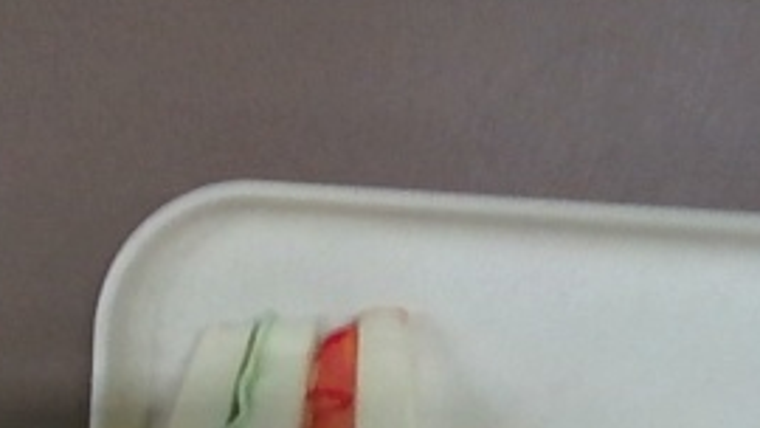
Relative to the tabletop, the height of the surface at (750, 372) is 0.0 inches.
